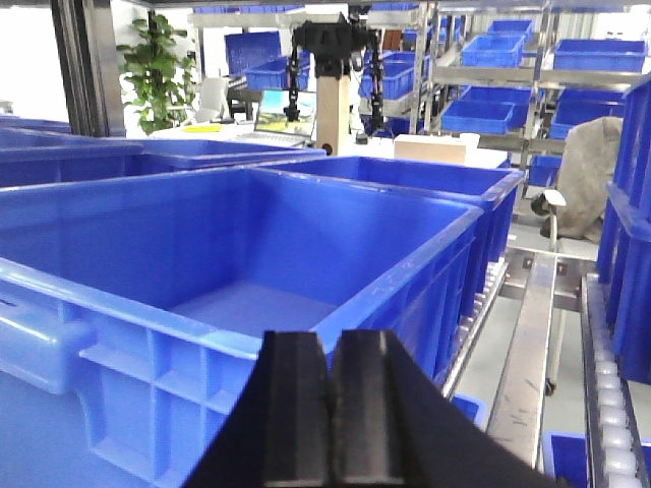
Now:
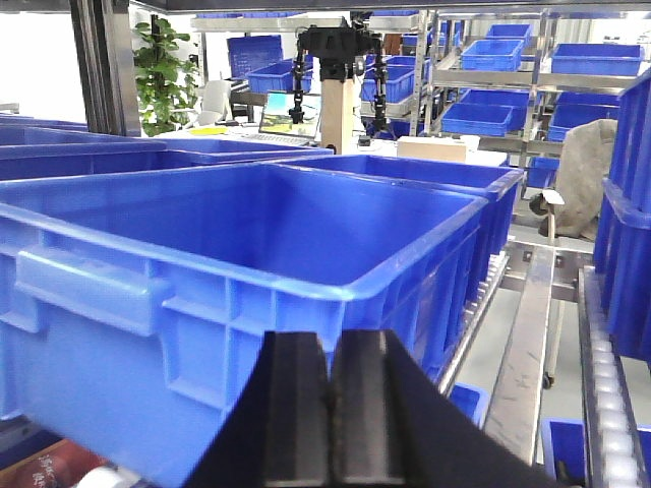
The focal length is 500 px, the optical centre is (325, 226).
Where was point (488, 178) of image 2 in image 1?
[486, 182]
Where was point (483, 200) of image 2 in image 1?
[478, 210]
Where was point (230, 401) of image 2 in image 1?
[170, 467]
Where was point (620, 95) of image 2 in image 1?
[627, 92]
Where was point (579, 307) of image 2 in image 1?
[582, 318]
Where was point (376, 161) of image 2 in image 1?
[370, 163]
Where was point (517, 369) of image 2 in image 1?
[515, 396]
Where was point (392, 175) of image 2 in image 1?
[384, 179]
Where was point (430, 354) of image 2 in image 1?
hidden
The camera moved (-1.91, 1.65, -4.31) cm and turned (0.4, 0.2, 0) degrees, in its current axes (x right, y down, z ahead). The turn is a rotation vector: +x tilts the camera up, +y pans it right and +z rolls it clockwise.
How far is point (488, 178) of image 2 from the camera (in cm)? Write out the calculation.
In image 1: (486, 182)
Lens distortion: small
Corrected for the turn = (486, 182) rotated by (-0.4, -0.2, 0) degrees = (484, 186)
Shift in y = 186 - 178 = 8 px, too small to triangulate
Depth ≈ 88.1 cm
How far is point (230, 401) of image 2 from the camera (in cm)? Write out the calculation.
In image 1: (170, 467)
Lens distortion: small
Corrected for the turn = (170, 467) rotated by (-0.4, -0.2, 0) degrees = (168, 472)
Shift in y = 472 - 401 = 71 px
Pixels from centre = 472 - 226 = 246 px
Depth = (focal length × move down - pixels from centre × move ahead) / shift = (500 × 1.65 - 246 × (-4.31)) / 71 = (825 - (-1060.26)) / 71 = 1885.26 / 71 = 26.6 cm
